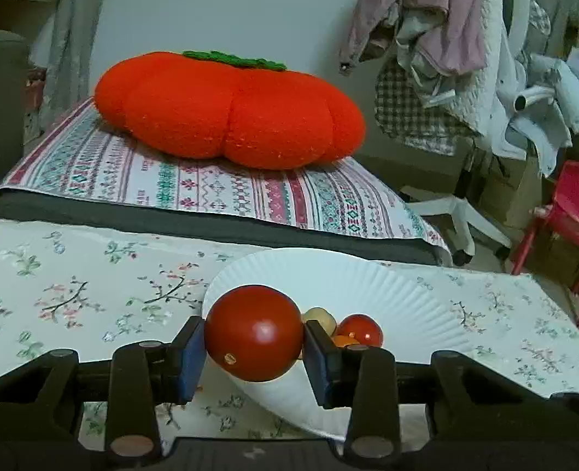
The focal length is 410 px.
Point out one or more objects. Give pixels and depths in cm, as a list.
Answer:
- red tomato (255, 333): 13.6 cm
- big orange pumpkin cushion (230, 111): 41.4 cm
- white paper plate (397, 297): 35.9 cm

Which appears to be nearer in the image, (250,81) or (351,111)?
(250,81)

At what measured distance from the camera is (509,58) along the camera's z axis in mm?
1024

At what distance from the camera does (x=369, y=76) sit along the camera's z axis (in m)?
1.763

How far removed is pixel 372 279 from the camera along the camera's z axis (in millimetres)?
374

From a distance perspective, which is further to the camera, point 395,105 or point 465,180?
point 465,180

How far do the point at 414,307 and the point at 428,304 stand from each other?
1.3 centimetres

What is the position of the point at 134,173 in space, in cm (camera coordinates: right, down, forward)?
(-16.4, -6.6, 40.7)

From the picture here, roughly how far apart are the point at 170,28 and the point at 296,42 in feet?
1.876

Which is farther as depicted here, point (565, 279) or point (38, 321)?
point (565, 279)

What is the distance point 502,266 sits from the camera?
1437mm

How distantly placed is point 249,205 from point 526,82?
1.144m

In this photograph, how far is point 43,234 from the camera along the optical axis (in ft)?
1.029

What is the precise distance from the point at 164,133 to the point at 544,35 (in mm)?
1260

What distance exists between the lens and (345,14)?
1.669m

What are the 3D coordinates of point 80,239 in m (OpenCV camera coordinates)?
(-0.188, 0.003, 0.333)

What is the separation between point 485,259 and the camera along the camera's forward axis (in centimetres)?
143.9

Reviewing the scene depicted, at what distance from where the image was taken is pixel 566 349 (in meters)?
0.410
